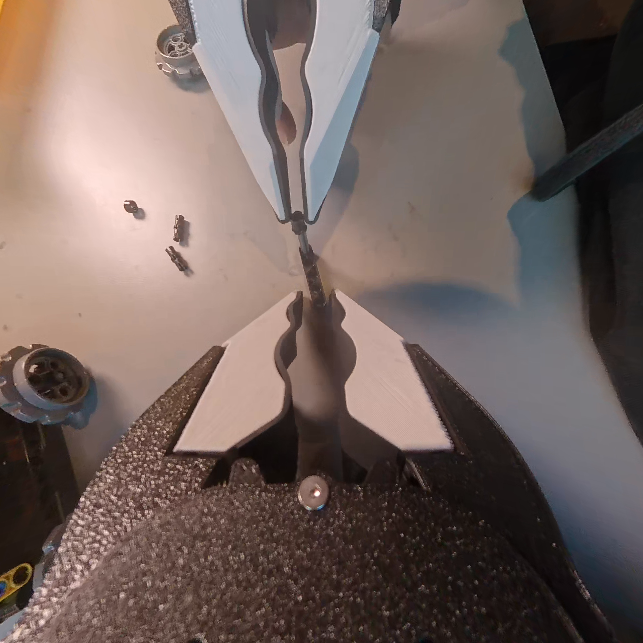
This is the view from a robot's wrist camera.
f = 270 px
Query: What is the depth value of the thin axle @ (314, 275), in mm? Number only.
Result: 151
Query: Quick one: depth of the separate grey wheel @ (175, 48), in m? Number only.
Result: 0.182
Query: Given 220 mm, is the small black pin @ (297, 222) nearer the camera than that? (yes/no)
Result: Yes
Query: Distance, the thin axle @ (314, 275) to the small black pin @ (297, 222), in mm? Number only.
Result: 34
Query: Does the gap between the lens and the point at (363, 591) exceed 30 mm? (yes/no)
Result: Yes
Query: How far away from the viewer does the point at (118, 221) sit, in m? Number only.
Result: 0.169
